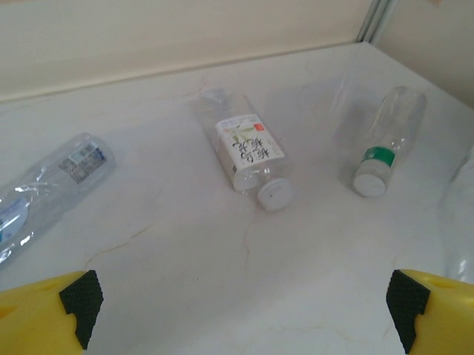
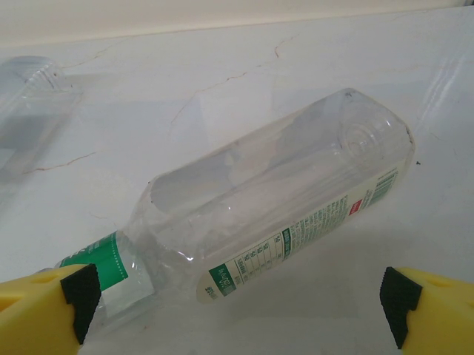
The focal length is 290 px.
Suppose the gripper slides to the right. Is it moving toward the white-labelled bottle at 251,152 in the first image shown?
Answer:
Yes.
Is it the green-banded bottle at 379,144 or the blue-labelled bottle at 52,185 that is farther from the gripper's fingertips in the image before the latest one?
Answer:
green-banded bottle
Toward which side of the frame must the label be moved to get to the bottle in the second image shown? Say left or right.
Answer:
right
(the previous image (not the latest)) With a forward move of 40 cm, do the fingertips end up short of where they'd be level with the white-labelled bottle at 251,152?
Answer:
No.
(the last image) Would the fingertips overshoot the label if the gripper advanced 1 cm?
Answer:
No.
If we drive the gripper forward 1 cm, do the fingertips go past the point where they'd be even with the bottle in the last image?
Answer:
No.
